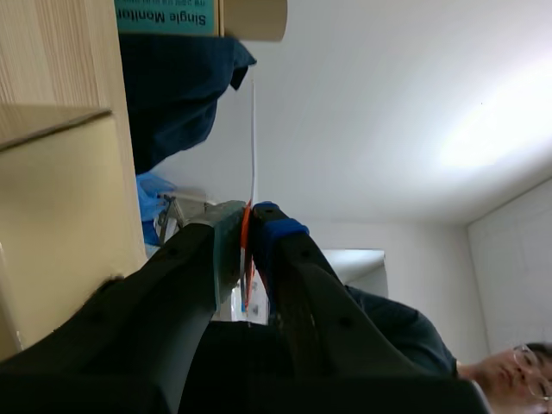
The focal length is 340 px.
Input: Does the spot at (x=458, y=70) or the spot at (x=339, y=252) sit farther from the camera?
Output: spot at (x=339, y=252)
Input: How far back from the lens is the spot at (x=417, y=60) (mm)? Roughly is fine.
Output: 1117
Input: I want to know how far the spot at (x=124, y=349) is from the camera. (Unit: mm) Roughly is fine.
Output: 61
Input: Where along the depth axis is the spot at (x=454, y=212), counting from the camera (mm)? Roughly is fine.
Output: 2243
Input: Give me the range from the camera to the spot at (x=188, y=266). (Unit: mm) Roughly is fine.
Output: 84
